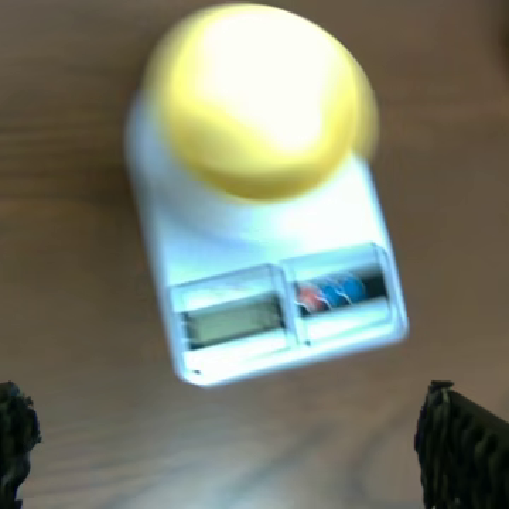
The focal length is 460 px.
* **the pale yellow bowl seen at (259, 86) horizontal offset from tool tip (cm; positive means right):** +1.9
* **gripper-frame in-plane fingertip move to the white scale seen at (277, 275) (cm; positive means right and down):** (+3.1, +6.8)
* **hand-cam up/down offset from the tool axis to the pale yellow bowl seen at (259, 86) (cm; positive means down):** -4.0
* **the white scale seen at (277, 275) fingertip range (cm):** 20.2
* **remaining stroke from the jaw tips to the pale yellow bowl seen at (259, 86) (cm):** 23.9
